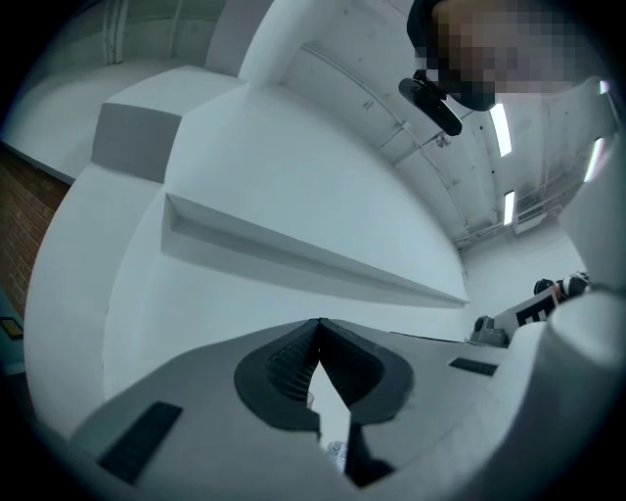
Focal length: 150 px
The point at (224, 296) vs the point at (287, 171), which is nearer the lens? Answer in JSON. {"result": "point at (224, 296)"}
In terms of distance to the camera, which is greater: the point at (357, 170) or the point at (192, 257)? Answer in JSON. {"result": "point at (357, 170)"}
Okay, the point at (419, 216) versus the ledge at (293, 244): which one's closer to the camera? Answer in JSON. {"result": "ledge at (293, 244)"}
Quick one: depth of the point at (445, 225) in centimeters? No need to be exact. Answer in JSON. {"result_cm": 250}
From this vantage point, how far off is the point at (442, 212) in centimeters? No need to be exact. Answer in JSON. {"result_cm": 222}
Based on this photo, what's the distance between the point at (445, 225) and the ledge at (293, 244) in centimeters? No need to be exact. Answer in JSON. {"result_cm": 349}
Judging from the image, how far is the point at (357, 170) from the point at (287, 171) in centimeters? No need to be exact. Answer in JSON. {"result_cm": 62}
